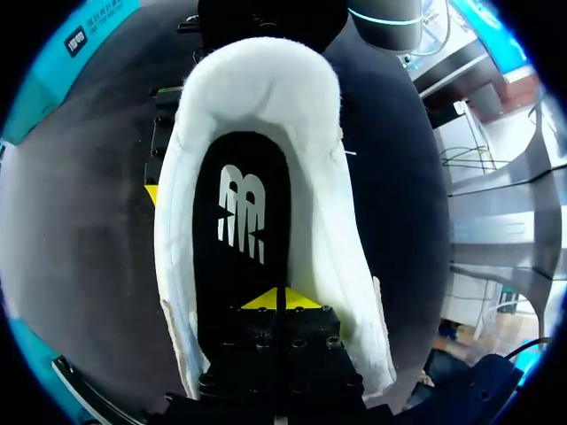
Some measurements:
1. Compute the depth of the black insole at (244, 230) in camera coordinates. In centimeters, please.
10.8cm
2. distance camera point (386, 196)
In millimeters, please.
185mm
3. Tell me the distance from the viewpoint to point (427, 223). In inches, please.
8.0in
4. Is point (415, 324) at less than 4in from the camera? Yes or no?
no
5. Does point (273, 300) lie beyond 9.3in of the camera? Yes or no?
no
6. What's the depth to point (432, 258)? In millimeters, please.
205mm
